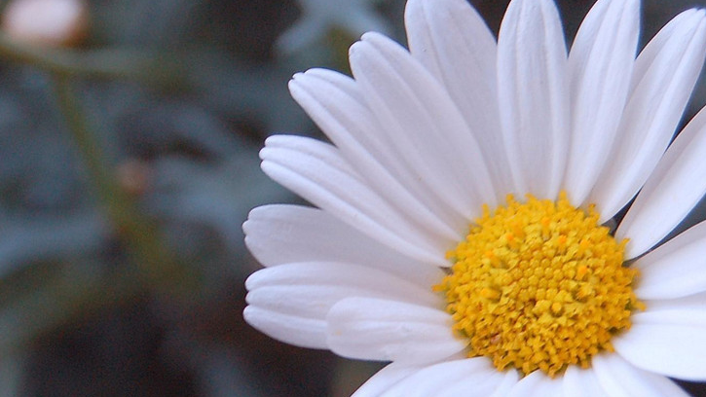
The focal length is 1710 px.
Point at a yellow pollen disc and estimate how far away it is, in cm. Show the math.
Location: (539, 286)
Opposite edges: (434, 286), (631, 286)
Apparent size = 631 - 434 = 197 px
Real size ≈ 1.4 cm
Depth = focal length · real size / apparent size = 1710 · 1.4 / 197 = 12.2 cm
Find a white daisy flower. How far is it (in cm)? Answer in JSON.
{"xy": [536, 245], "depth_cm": 12.6}
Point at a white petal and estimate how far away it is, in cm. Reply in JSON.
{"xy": [601, 85], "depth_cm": 12.3}
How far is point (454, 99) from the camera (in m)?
0.12
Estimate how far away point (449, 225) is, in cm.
12.9
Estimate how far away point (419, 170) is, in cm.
12.6
